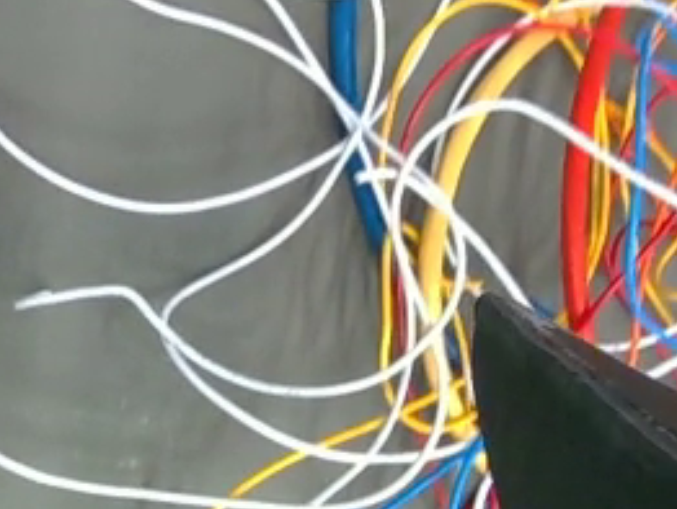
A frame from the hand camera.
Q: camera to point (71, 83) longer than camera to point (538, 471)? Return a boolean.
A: true
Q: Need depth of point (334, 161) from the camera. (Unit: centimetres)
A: 25.6 cm
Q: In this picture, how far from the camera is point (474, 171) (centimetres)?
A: 27.7 cm
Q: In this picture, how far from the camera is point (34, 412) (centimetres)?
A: 22.5 cm
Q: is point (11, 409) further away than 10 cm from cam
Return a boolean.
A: true
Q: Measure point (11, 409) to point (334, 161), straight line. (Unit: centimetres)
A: 9.9 cm
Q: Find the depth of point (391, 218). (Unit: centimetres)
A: 25.2 cm
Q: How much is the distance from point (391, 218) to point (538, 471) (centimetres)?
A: 13.0 cm
